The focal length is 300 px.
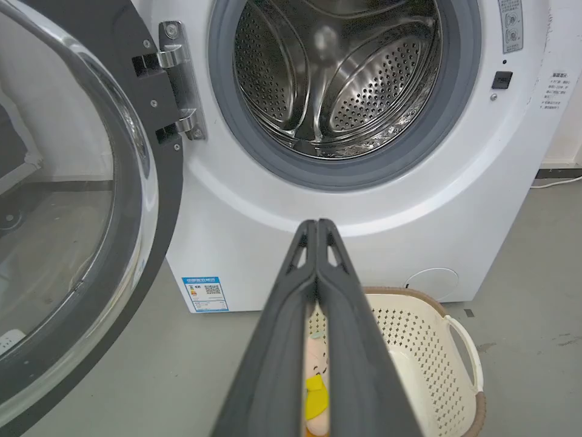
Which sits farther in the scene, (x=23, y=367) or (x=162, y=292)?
(x=162, y=292)

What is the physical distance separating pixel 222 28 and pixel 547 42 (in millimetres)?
383

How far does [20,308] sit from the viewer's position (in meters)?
0.274

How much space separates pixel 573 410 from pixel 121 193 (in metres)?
0.771

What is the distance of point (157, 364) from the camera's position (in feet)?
1.983

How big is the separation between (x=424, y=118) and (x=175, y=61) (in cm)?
33.8

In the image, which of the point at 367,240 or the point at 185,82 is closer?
the point at 185,82

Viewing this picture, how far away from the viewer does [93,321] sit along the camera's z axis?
0.841 feet

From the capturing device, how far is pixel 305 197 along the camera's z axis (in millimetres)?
479

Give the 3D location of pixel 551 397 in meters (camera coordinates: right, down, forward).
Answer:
(0.470, 0.328, 0.472)

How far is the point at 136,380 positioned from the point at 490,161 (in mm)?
723

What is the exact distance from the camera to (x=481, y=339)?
57.1 cm

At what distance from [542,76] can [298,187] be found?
0.360 meters

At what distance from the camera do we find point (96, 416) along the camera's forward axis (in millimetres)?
540

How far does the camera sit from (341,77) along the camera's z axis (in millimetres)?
698

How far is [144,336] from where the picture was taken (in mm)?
655

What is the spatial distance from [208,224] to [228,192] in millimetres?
64

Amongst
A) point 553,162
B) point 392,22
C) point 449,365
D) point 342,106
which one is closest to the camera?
point 449,365

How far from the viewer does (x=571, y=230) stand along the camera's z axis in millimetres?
785

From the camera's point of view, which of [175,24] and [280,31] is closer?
[175,24]

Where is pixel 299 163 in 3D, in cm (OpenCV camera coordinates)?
(1.2, -8.4, 45.8)

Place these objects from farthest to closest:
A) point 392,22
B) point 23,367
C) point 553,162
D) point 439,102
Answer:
point 553,162 → point 392,22 → point 439,102 → point 23,367

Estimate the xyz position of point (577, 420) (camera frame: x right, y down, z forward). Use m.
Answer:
(0.492, 0.352, 0.437)
